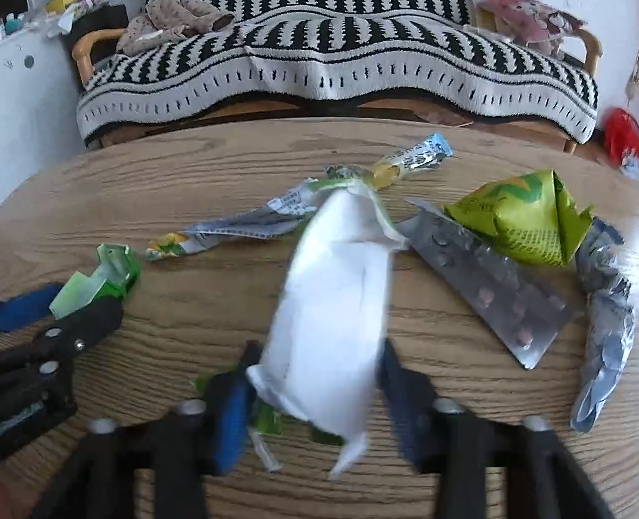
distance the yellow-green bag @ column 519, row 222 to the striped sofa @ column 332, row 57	67.1cm
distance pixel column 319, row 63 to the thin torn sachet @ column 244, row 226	62.0cm
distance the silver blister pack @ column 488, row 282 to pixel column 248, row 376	12.4cm
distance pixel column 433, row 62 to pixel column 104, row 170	70.7cm
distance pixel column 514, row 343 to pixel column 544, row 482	9.4cm
